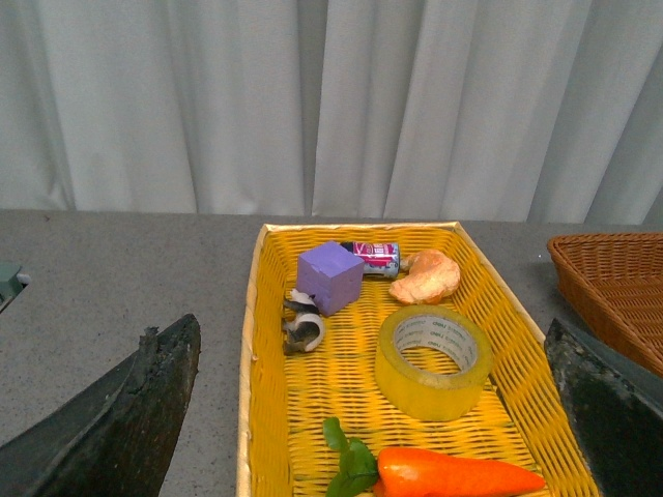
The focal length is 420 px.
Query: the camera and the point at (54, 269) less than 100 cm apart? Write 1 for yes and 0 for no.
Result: 1
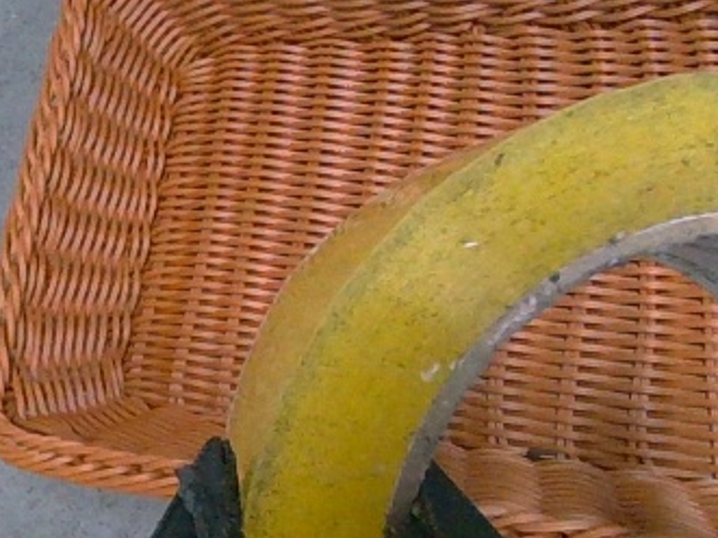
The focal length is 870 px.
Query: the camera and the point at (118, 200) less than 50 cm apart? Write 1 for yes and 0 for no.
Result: 1
